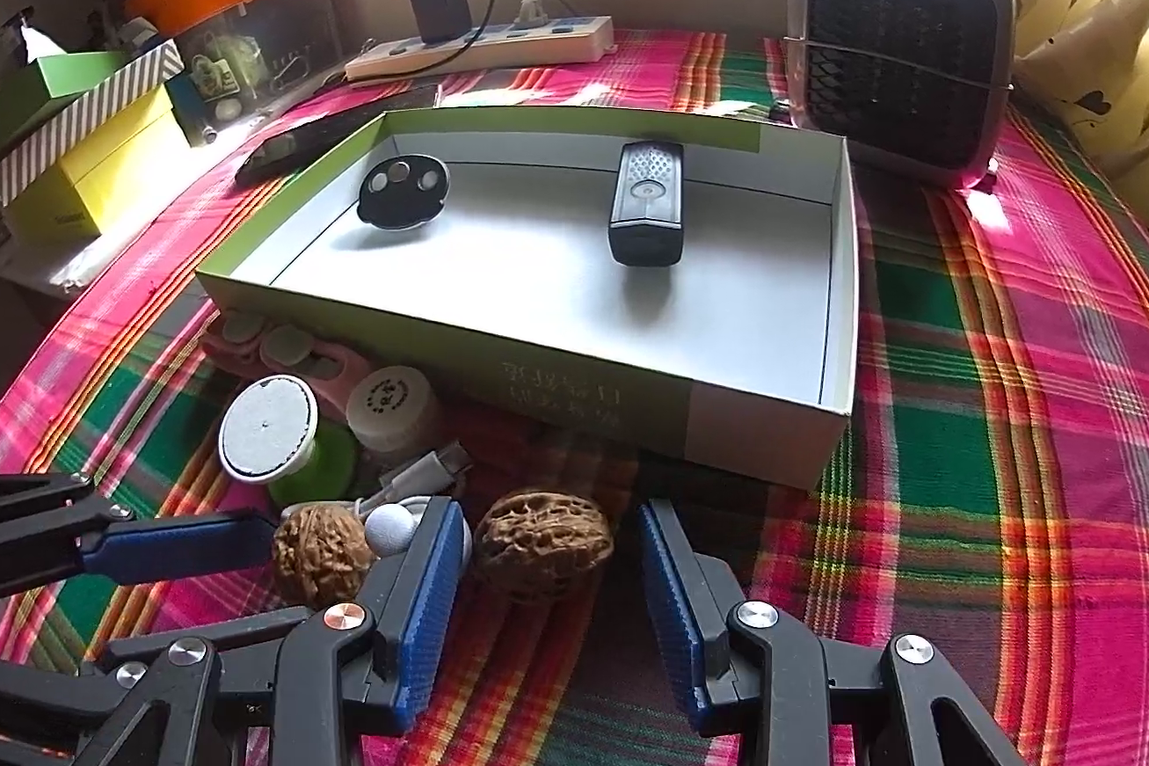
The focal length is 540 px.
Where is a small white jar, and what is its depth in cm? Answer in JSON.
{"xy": [390, 404], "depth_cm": 15.2}
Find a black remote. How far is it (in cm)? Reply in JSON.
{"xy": [645, 215], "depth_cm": 18.4}
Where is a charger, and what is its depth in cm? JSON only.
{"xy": [439, 6], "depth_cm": 40.0}
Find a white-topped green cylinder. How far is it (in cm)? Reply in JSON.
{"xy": [267, 431], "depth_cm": 13.6}
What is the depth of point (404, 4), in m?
0.544
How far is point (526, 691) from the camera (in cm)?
11.2
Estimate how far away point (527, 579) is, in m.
0.111
